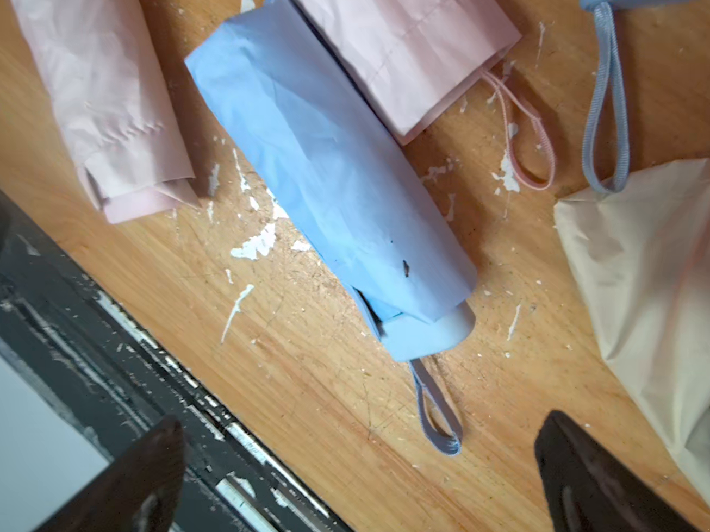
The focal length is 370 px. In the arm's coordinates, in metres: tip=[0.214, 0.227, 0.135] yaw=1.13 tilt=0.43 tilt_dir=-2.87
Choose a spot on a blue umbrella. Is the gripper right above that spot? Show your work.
Blue umbrella: pixel (423, 326)
Spot straight below the gripper: (413, 322)
Offset right in the picture ≈ 0.005 m
Offset up in the picture ≈ -0.001 m
Picture right, in the arm's axes = (cos(yaw), sin(yaw)) = (cos(1.13), sin(1.13)) = (0.427, 0.904)
Picture up, in the arm's axes = (-sin(yaw), cos(yaw)) = (-0.904, 0.427)
Move = offset right · picture right + offset up · picture up = 0.005 · (0.427, 0.904) + (-0.001) · (-0.904, 0.427) = (0.003, 0.004) m
New position = tip + move = (0.214, 0.227) + (0.003, 0.004) = (0.217, 0.231) m
Length of the move = √(0.003² + 0.004²) = 0.005 m
Lined up (within 0.02 m)? 0.005 < 0.02, so yes
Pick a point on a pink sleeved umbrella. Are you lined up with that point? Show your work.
Pink sleeved umbrella: pixel (379, 2)
Spot straight below the gripper: (413, 322)
Offset right in the picture ≈ -0.019 m
Offset up in the picture ≈ 0.129 m
Picture right, in the arm's axes = (cos(yaw), sin(yaw)) = (cos(1.13), sin(1.13)) = (0.427, 0.904)
Picture up, in the arm's axes = (-sin(yaw), cos(yaw)) = (-0.904, 0.427)
Move = offset right · picture right + offset up · picture up = -0.019 · (0.427, 0.904) + 0.129 · (-0.904, 0.427) = (-0.125, 0.038) m
New position = tip + move = (0.214, 0.227) + (-0.125, 0.038) = (0.089, 0.265) m
Length of the move = √((-0.125)² + 0.038²) = 0.131 m
Lined up (within 0.02 m)? 0.131 ≥ 0.02, so no
